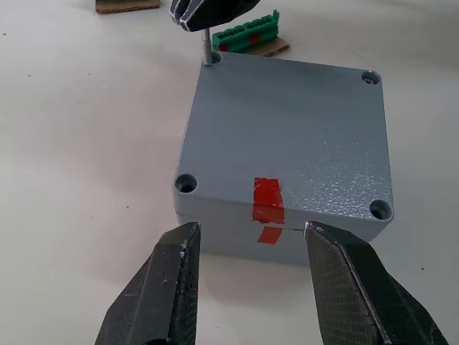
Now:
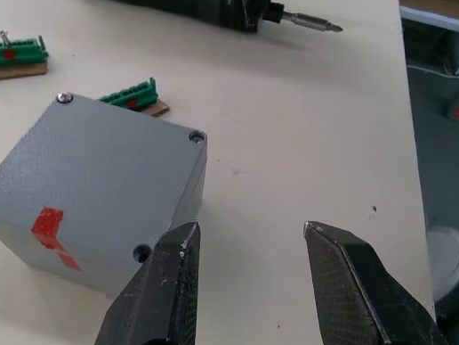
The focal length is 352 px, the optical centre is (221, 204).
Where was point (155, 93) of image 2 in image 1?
[276, 27]
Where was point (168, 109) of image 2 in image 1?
[288, 46]
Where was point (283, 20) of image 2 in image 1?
out of view
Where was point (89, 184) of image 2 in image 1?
[257, 103]
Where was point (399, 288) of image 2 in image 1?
on the gripper
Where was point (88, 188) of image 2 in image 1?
[257, 108]
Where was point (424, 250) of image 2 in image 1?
out of view
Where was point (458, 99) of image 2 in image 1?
out of view
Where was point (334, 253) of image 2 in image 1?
on the gripper
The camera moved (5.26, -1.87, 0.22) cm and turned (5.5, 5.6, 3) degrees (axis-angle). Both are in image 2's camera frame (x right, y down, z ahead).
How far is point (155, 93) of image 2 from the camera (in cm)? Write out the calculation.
In image 1: (276, 27)
Lens distortion: small
With the camera's turn undone = (276, 27) rotated by (-5.5, -5.6, -3) degrees = (232, 67)
Disparity in x = 232 − 155 = 77 px
Pixels from centre = 232 − 221 = 11 px
Depth = (focal length × move right − pixels from centre × move ahead) / disparity = (352 × 5.26 − 11 × 0.22) / 77 = (1851.52 − 2.42) / 77 = 1849.1 / 77 = 24.0 cm
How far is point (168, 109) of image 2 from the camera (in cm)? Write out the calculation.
In image 1: (288, 46)
Lens distortion: small
With the camera's turn undone = (288, 46) rotated by (-5.5, -5.6, -3) degrees = (244, 84)
Disparity in x = 244 − 168 = 76 px
Pixels from centre = 244 − 221 = 23 px
Depth = (focal length × move right − pixels from centre × move ahead) / disparity = (352 × 5.26 − 23 × 0.22) / 76 = (1851.52 − 5.06) / 76 = 1846.46 / 76 = 24.3 cm
